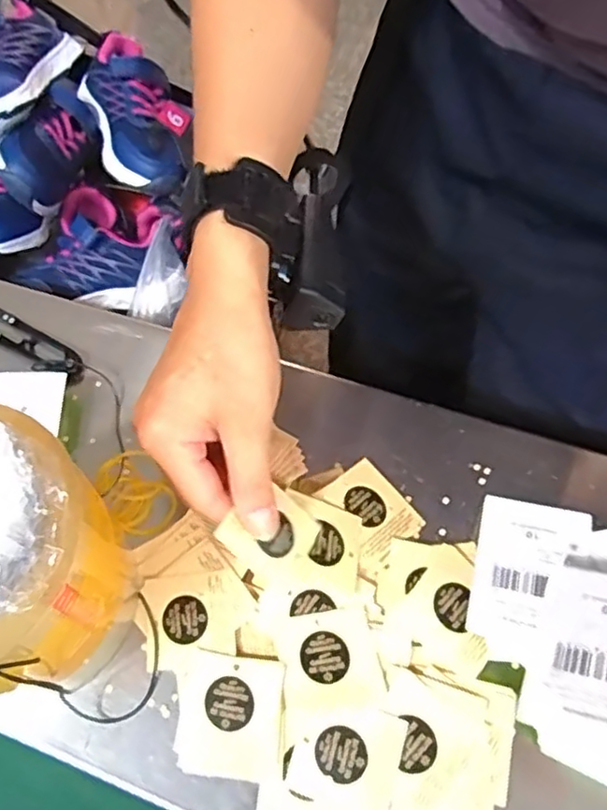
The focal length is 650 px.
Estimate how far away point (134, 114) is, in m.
0.496
